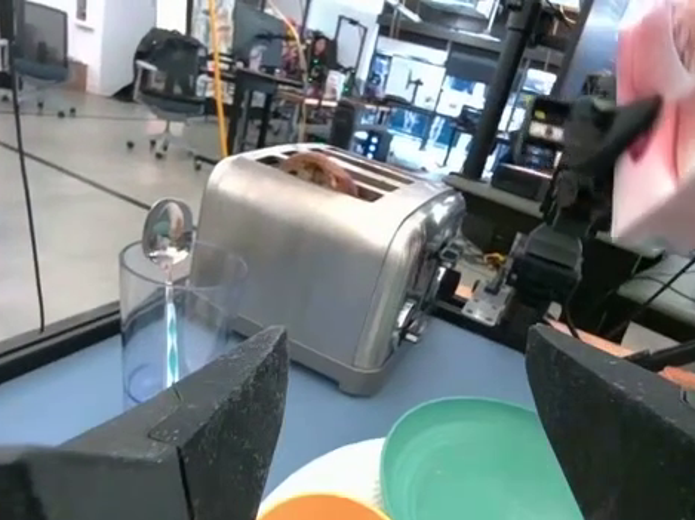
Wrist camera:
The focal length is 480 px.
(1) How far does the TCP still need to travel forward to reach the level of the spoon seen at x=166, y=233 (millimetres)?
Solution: That'd be 233 mm.
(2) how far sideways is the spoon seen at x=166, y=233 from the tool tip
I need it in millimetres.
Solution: Best guess: 150 mm left.
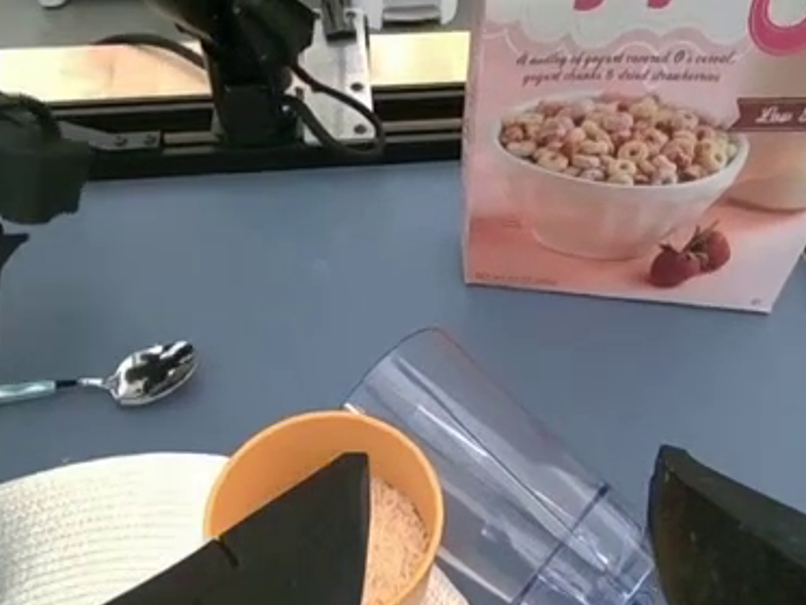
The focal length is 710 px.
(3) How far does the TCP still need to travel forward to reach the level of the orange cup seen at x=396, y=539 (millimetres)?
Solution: That'd be 124 mm.
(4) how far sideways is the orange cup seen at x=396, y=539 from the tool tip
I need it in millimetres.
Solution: Best guess: 27 mm left.
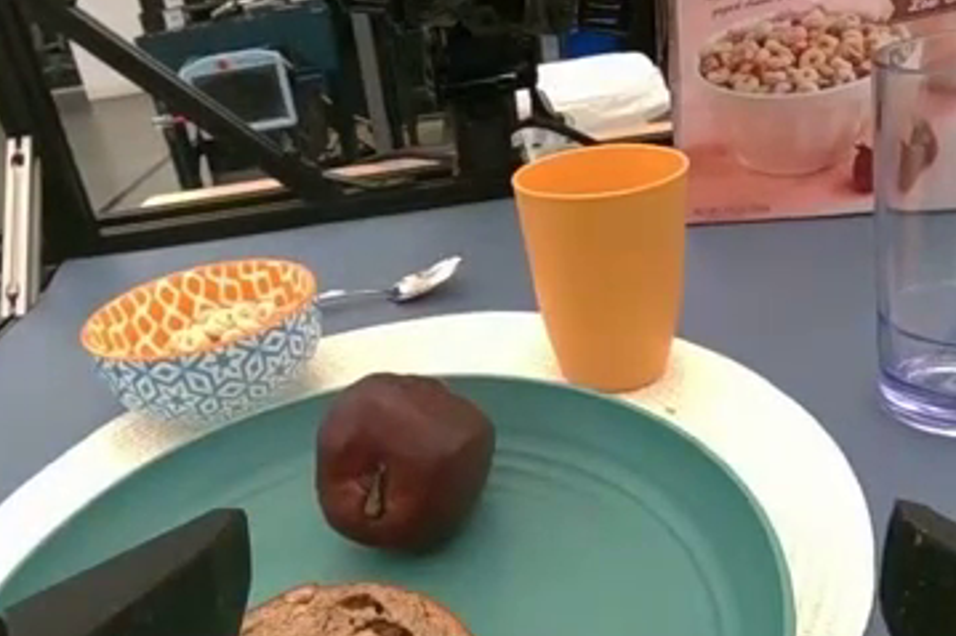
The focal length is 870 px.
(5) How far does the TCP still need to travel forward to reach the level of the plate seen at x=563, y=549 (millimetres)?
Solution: That'd be 177 mm.
